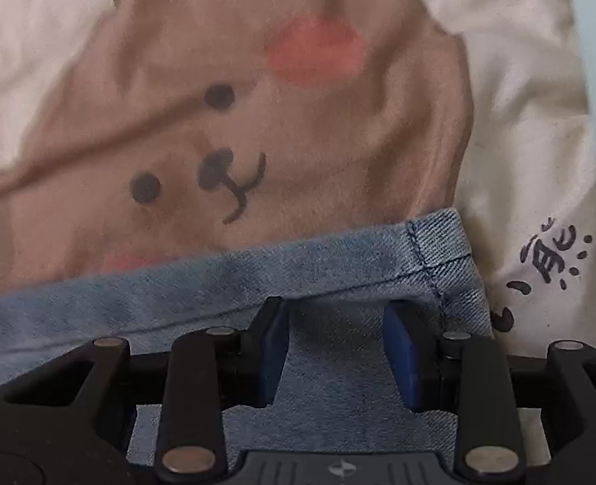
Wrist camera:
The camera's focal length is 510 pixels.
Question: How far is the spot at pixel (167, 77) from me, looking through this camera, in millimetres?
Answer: 175

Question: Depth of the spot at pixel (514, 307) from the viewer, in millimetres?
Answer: 154

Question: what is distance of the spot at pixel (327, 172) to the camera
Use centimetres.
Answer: 16.0

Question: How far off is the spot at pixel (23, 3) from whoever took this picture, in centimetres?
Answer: 19.6

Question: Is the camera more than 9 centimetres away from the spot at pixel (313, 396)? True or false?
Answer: True.

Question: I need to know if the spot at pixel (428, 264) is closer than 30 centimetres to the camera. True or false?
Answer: True.

